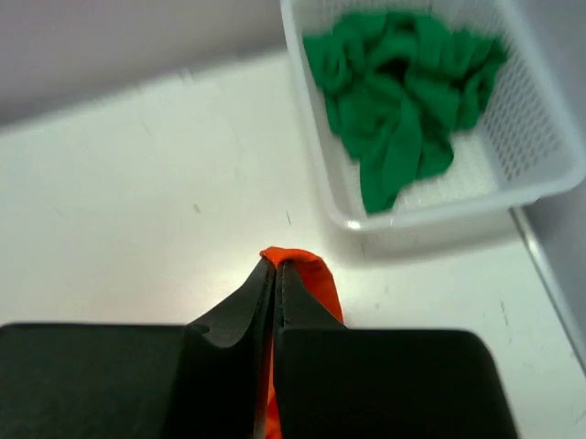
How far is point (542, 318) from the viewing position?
402mm

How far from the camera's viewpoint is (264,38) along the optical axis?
1.835ft

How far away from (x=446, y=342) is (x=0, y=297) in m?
0.619

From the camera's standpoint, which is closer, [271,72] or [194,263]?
[194,263]

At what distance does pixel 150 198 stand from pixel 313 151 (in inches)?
10.13

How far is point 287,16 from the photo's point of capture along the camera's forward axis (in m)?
0.448

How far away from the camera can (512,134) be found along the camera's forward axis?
42.5 cm

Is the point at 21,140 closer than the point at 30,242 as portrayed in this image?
No

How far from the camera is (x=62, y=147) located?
55.0 cm

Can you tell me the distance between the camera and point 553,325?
399 mm

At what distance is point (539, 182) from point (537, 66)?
0.128 m

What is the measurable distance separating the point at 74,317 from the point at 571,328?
0.602 meters

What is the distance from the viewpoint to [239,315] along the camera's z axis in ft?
0.275

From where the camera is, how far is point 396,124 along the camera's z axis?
43.9 cm

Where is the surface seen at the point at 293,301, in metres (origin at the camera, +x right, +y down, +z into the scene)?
(0.000, 0.020, 0.094)

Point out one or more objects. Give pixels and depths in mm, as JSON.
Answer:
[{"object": "crumpled green t-shirt", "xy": [394, 82], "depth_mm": 441}]

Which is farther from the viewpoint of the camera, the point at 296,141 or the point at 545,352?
the point at 296,141

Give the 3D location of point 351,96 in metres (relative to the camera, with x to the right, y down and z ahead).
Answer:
(0.076, -0.169, 0.469)
